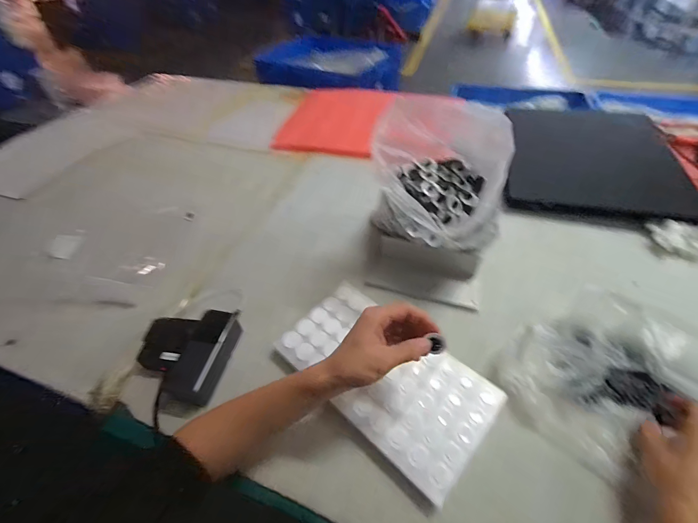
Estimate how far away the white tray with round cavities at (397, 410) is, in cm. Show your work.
Edge pixels: (314, 306), (470, 459)
Real size: about 31.6 cm
Size in pixels = sqrt((470 - 314)^2 + (459 - 306)^2) = 219 px
Focal length: about 320 px
Distance = focal length * real size / size in pixels = 320 * 31.6 / 219 = 46.2 cm
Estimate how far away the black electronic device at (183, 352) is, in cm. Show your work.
Edge pixels: (219, 310), (175, 401)
Real size: about 15.5 cm
Size in pixels = sqrt((219 - 175)^2 + (401 - 310)^2) = 101 px
Distance = focal length * real size / size in pixels = 320 * 15.5 / 101 = 49.1 cm
